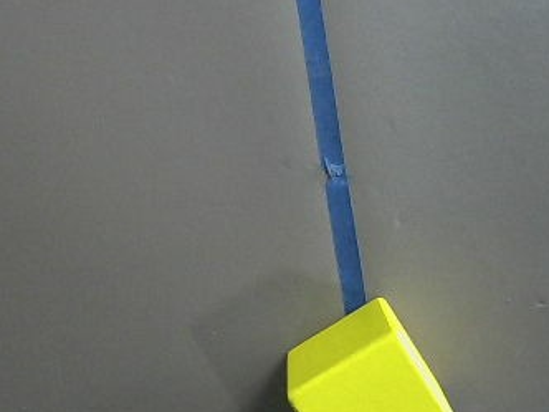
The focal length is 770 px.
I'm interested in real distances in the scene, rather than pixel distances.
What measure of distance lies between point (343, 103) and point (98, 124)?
104mm

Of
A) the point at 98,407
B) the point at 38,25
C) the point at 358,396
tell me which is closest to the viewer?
the point at 358,396

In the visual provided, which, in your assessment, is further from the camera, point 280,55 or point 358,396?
point 280,55

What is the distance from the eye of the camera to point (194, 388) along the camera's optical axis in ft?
1.116

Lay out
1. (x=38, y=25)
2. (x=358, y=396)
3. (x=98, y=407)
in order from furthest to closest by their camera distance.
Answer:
(x=98, y=407) → (x=38, y=25) → (x=358, y=396)

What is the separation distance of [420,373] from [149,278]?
12.0 centimetres

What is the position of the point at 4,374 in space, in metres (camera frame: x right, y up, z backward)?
(-0.120, -0.075, -0.339)

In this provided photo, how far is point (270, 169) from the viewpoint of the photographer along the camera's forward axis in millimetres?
326

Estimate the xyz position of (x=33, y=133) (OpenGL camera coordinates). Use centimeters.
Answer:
(-10.3, 3.1, -32.3)

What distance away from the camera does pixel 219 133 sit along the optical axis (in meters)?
0.323

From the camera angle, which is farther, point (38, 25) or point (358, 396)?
point (38, 25)

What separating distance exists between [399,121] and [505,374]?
118 millimetres

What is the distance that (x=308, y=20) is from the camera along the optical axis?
31.6 cm

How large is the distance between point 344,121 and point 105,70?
0.339 ft

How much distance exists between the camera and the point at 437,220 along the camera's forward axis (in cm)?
32.9

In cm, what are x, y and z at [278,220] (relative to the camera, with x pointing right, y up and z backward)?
(0.2, -0.6, -32.9)

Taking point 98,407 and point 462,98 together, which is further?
point 98,407

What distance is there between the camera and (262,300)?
334 mm

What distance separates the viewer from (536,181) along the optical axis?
326 mm

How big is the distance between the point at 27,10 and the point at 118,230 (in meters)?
0.101

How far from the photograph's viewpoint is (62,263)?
1.089 ft

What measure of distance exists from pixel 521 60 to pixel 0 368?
0.851ft

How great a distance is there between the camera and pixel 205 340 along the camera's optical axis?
0.337 m
